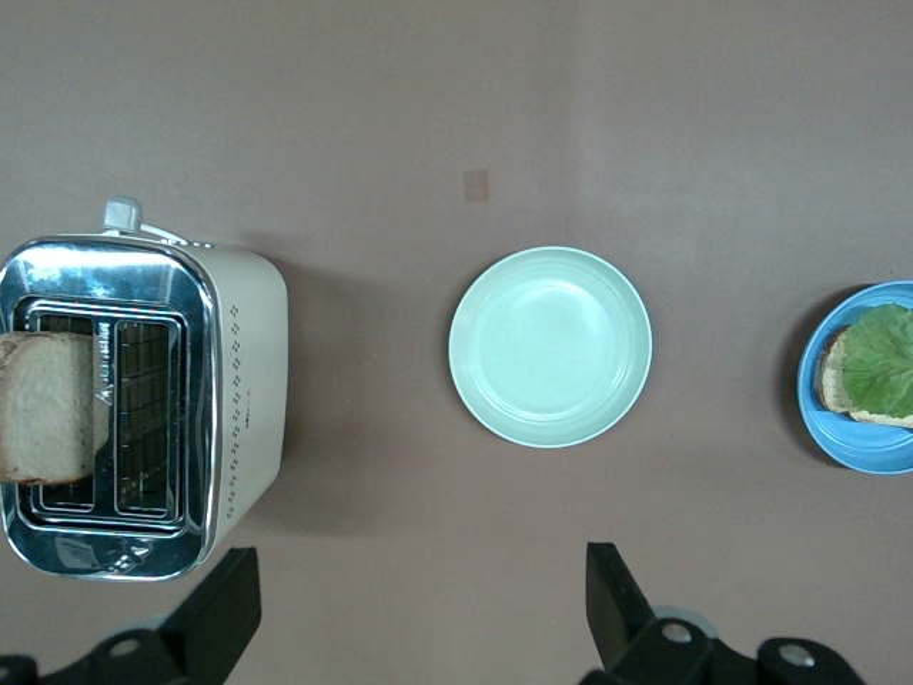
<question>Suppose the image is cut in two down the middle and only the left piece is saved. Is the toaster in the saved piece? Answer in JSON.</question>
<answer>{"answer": "yes"}</answer>
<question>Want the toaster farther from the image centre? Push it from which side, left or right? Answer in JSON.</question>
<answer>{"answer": "right"}</answer>
